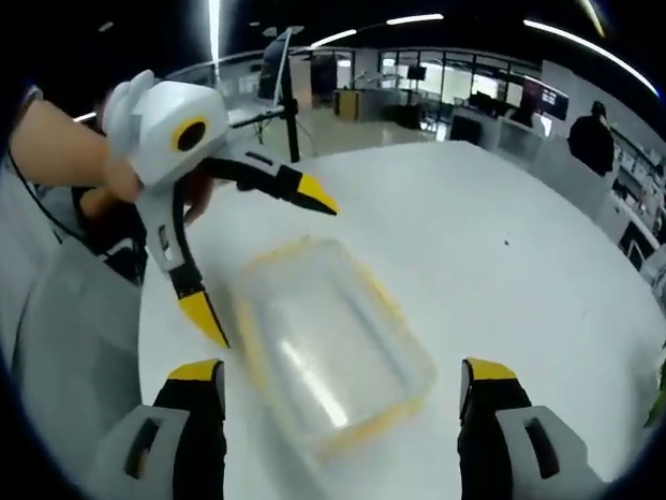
Query: How far does the point at (367, 100) sit from the counter near (508, 270)?
Result: ~4.866 meters
Query: Is the counter near (508, 270) more distant from the camera than 0.4 meters?
Result: no
Query: how much further is the point at (500, 225) than the point at (427, 285) from the cam
Result: ~0.094 meters
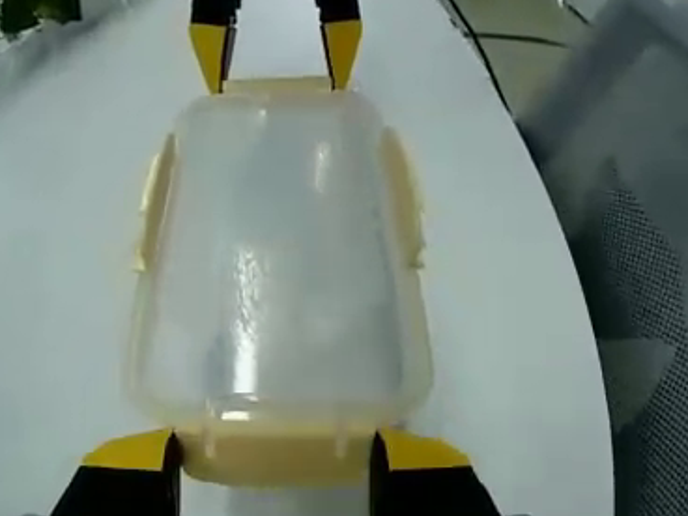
Query: How far does the point at (558, 152) sit from the point at (88, 251)?
Result: ~0.394 meters
Query: Is the point at (88, 251) more distant from the camera than 0.38 meters?
Result: no
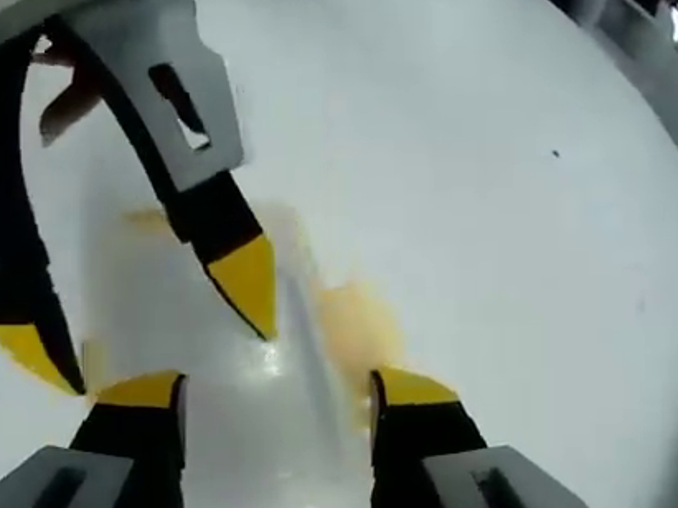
Query: How far does the yellow latch near (360, 317) sit from the container near (269, 460)?
Result: ~0.110 meters
Query: Is the yellow latch near (360, 317) more distant from the camera than 0.5 meters?
Result: no
